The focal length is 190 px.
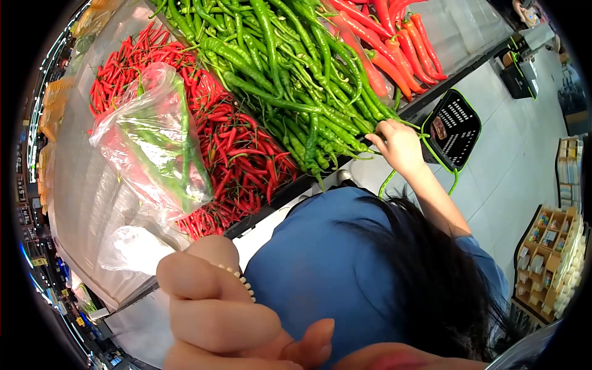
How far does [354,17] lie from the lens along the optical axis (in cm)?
30.9

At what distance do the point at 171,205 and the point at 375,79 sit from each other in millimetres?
553

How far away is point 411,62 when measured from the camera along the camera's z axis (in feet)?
1.229

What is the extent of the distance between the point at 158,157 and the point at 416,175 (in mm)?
463

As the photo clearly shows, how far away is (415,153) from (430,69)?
0.313m

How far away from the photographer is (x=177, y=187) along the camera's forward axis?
302mm

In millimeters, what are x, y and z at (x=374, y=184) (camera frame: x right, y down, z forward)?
(493, 32, 1286)

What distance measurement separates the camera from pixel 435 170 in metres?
1.104

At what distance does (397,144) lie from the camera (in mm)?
308

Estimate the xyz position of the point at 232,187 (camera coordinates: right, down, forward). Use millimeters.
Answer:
(-161, 17, 398)

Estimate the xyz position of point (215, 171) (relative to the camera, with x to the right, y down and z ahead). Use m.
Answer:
(-0.200, -0.017, 0.392)

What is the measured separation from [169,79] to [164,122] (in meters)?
0.088

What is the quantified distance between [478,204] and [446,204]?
1.469 m

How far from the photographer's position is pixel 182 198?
12.85 inches

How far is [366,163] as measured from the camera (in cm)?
129.2

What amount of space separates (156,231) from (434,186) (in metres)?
0.787

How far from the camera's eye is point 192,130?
1.027ft

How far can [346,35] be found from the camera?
1.133 feet
